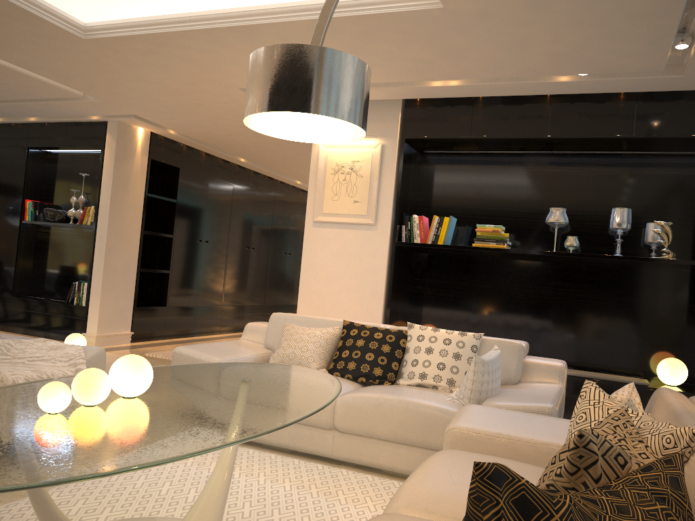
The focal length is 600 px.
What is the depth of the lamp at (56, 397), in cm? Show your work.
Endpoints: (37, 397), (71, 397)
Real size ≈ 10.1 cm
Size in the image = 71 - 37 = 34 px
Depth = focal length · real size / size in the image = 600 · 10.1 / 34 = 178.2 cm
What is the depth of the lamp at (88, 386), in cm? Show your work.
Endpoints: (71, 387), (111, 387)
Real size ≈ 12.6 cm
Size in the image = 111 - 71 = 40 px
Depth = focal length · real size / size in the image = 600 · 12.6 / 40 = 189.0 cm
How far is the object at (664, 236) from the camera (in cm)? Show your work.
Endpoints: (661, 220), (665, 258)
Real size ≈ 28.8 cm
Size in the image = √((665 - 661)² + (258 - 220)²) = 38 px
Depth = focal length · real size / size in the image = 600 · 28.8 / 38 = 454.7 cm
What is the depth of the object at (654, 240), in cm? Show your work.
Endpoints: (648, 222), (654, 257)
Real size ≈ 28.6 cm
Size in the image = √((654 - 648)² + (257 - 222)²) = 36 px
Depth = focal length · real size / size in the image = 600 · 28.6 / 36 = 476.7 cm
